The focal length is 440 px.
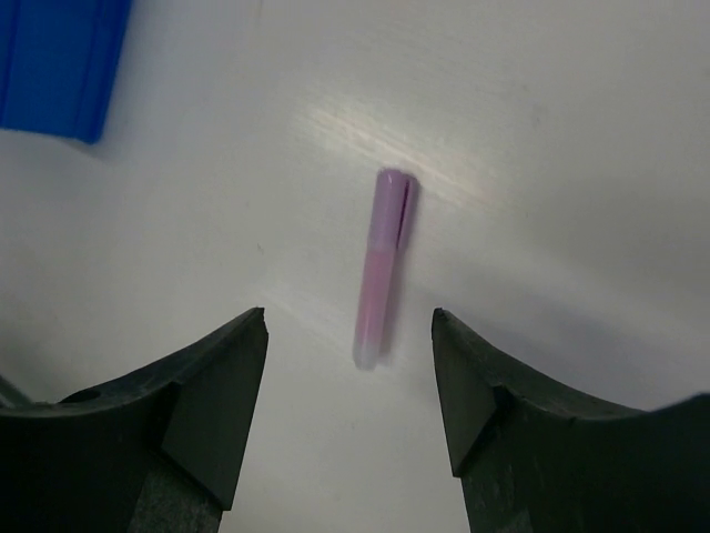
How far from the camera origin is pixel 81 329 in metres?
0.360

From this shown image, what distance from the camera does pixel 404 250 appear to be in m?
0.258

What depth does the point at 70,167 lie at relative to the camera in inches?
13.42

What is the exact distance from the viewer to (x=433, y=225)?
251 mm

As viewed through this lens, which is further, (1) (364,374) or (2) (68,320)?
(2) (68,320)

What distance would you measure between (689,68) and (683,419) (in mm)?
232

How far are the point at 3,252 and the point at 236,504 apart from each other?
299 mm

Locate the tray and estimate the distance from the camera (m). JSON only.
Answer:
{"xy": [56, 61], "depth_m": 0.272}

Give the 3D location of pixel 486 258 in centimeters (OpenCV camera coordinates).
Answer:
(6.8, -0.3, 24.3)

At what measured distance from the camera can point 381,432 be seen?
0.279 meters

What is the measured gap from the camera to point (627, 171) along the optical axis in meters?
0.214

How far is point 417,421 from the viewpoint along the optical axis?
26.9cm

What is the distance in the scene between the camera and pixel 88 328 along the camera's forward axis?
0.357m

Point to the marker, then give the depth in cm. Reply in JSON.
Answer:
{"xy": [383, 264], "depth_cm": 24.8}

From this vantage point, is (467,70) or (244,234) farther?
(244,234)

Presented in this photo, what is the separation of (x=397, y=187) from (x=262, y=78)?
11.9 centimetres

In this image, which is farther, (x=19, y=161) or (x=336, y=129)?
(x=19, y=161)

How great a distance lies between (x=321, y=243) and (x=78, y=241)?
0.710ft

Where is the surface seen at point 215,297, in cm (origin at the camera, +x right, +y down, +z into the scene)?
(-10.6, 2.4, 30.9)
